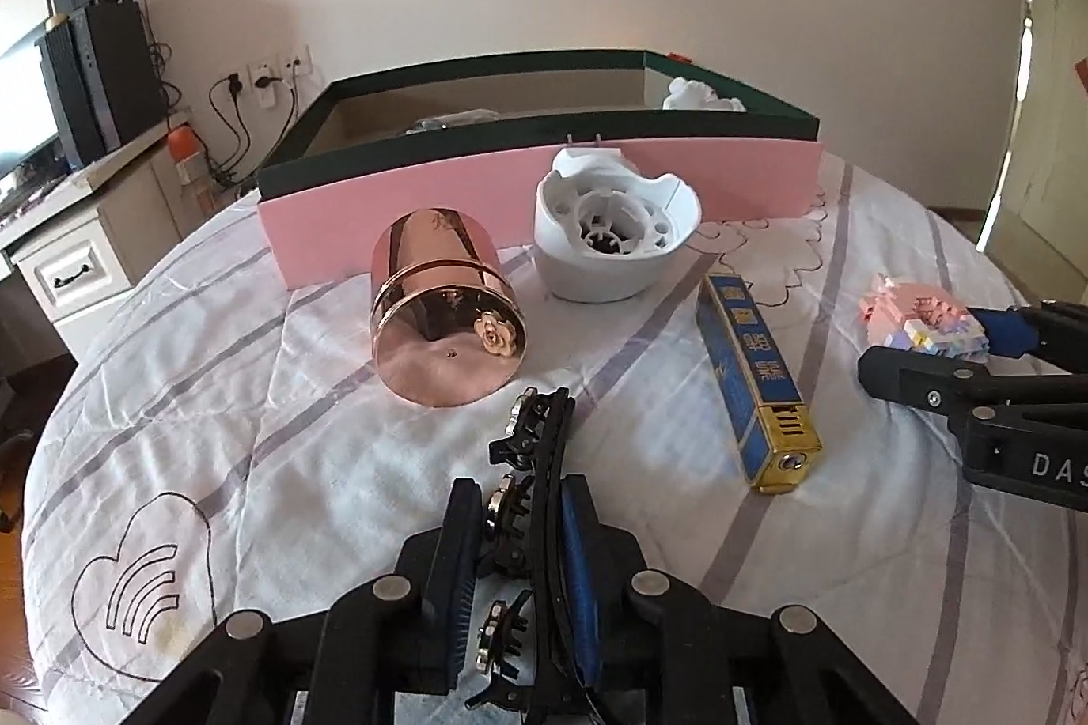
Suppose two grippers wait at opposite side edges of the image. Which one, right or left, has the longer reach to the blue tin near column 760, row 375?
left
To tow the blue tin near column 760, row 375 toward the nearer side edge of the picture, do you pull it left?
no
